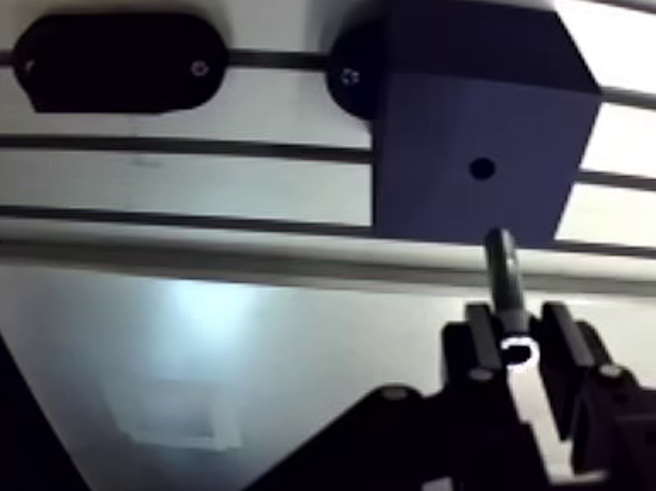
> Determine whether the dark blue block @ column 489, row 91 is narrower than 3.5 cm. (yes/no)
No.
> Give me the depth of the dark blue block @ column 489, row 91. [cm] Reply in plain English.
The camera is separated from the dark blue block @ column 489, row 91 by 21.2 cm.
